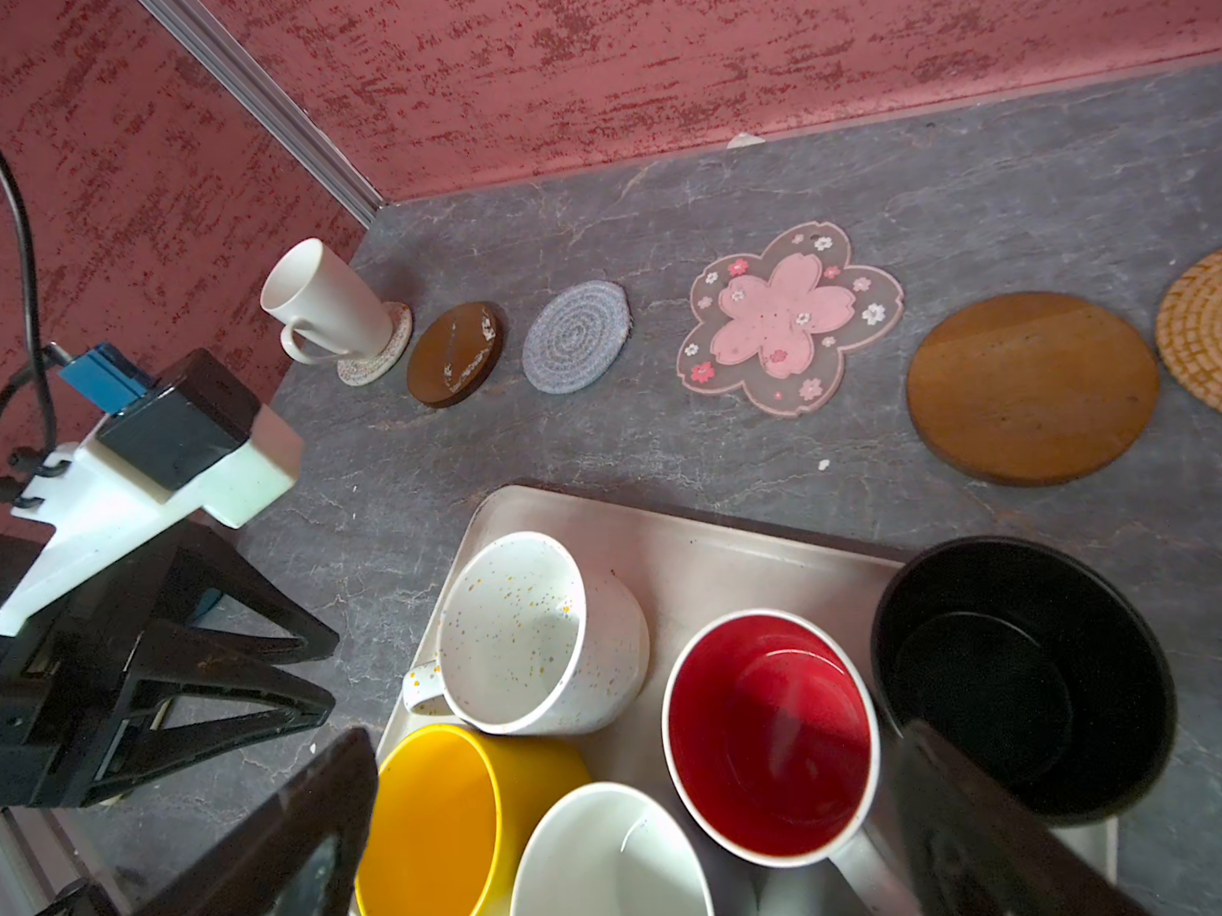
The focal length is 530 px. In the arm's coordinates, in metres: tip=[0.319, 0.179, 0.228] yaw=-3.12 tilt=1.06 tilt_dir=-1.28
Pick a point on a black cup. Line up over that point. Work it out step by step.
Black cup: at (1027, 680)
Going straight down, the gripper lands at: (810, 789)
Error right in the picture ≈ 0.099 m
Error up in the picture ≈ 0.039 m
Picture right, in the arm's axes = (cos(yaw), sin(yaw)) = (cos(-3.12), sin(-3.12)) = (-1.000, -0.022)
Picture up, in the arm's axes = (-sin(yaw), cos(yaw)) = (0.022, -1.000)
Move = error right × picture right + error up × picture up = 0.099 × (-1.000, -0.022) + 0.039 × (0.022, -1.000) = (-0.098, -0.041) m
Target = tip + move = (0.319, 0.179) + (-0.098, -0.041) = (0.221, 0.138) m
Length of the move = √((-0.098)² + (-0.041)²) = 0.106 m
Already lined up (within 0.02 m)? 0.106 ≥ 0.02, so no
